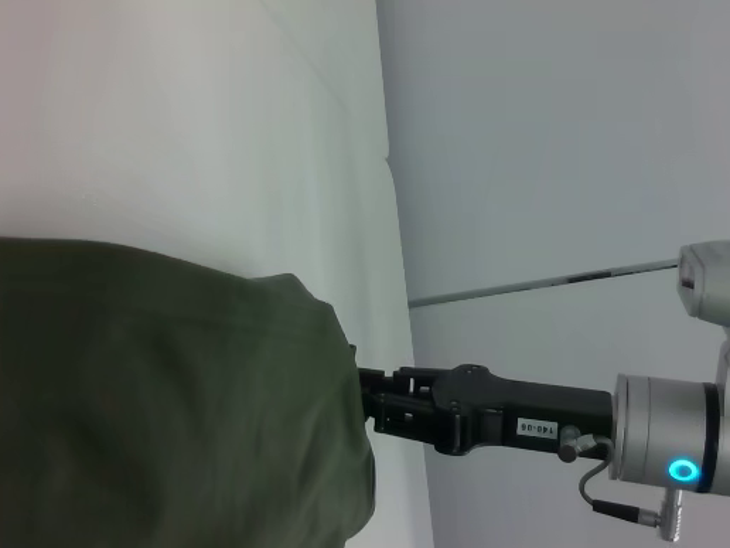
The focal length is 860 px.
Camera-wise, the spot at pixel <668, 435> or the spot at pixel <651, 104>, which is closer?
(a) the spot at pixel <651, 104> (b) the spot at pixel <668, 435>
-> b
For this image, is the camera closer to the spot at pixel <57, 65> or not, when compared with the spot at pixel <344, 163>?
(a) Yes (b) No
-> a
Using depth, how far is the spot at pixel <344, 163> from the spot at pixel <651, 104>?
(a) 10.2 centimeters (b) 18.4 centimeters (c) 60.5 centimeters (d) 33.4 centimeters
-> d
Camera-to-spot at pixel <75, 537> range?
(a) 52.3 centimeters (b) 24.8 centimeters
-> b
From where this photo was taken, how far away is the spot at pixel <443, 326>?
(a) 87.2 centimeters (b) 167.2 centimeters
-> a
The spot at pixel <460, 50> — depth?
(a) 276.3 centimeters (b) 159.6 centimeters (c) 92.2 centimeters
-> c
